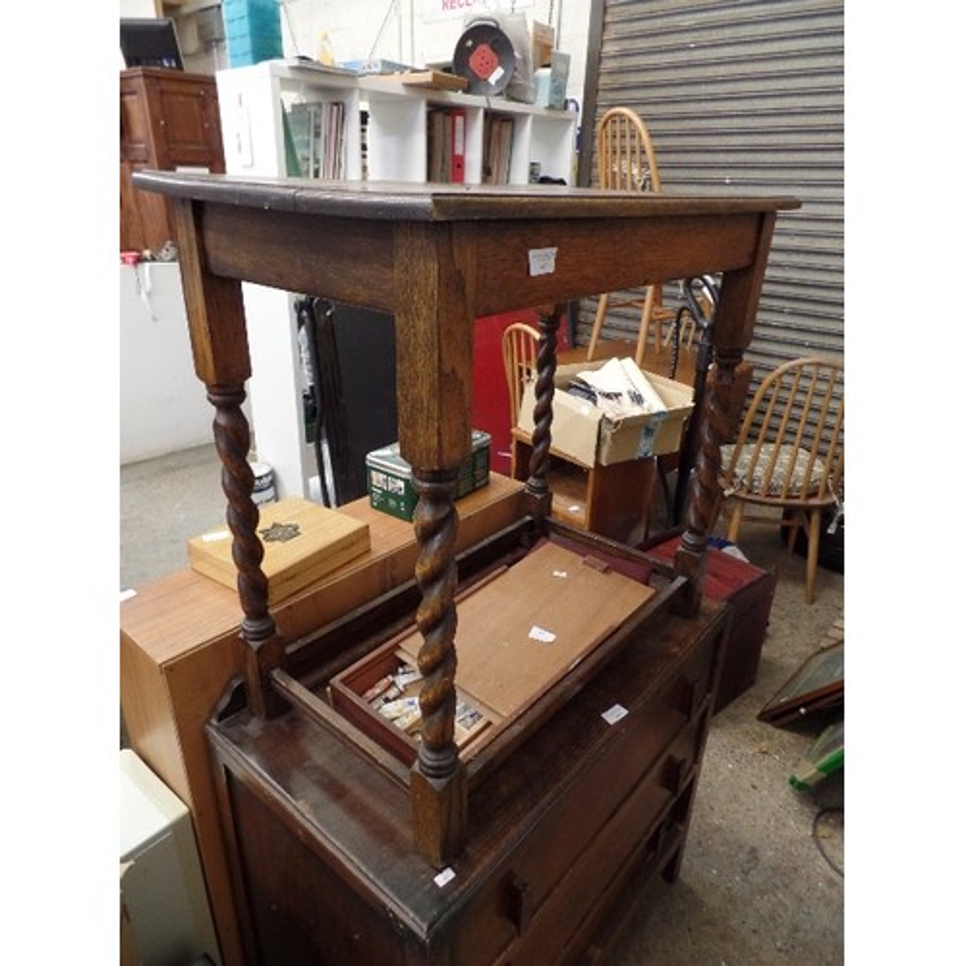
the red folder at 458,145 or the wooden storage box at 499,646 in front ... The wooden storage box
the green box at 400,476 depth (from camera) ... 4.5 ft
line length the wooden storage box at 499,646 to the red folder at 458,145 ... 6.4 ft
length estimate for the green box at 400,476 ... 0.6 ft
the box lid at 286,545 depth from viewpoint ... 4.0 ft
